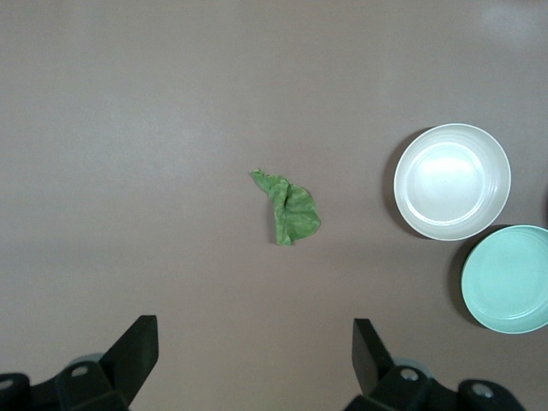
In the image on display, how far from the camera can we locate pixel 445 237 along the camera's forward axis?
0.572m

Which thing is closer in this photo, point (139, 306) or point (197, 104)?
point (197, 104)

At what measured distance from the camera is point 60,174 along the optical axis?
1.902ft

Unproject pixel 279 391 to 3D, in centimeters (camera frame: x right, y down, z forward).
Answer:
(0.5, 34.8, 63.0)

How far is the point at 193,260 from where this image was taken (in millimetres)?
599

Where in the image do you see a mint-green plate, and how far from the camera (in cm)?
(509, 279), 59.8 cm

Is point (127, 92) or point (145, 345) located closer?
point (145, 345)

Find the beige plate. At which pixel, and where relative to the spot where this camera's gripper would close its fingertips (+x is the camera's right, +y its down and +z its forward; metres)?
[452, 181], offset (0.317, -0.111, 0.411)

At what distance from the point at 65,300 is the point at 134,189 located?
249 millimetres

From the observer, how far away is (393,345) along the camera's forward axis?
619mm

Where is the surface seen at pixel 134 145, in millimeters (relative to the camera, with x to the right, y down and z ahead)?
(-246, -110, 574)

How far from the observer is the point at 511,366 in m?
0.624

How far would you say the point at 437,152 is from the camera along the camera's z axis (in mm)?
569

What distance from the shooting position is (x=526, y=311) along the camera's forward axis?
60.5 cm

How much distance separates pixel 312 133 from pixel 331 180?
0.289 ft

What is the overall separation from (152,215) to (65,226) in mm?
160

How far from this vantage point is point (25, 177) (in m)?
0.580

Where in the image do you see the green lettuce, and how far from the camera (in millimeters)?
(292, 210), 576 millimeters

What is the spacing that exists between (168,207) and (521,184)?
0.626 m
